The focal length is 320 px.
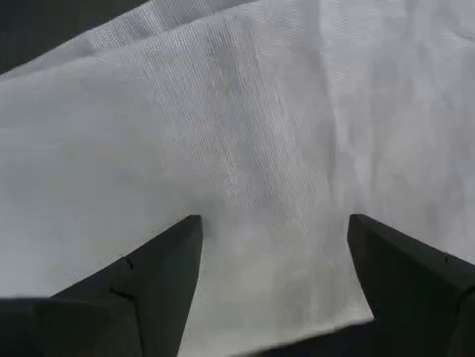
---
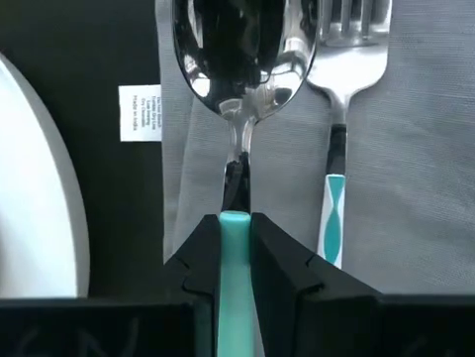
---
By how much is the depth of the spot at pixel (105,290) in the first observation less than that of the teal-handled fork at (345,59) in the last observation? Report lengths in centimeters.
5.8
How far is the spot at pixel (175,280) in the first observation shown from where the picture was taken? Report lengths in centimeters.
8.0
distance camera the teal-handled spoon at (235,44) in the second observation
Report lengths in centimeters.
9.5
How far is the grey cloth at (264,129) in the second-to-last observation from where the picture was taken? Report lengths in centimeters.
10.6
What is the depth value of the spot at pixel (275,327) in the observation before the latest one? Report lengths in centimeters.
12.3
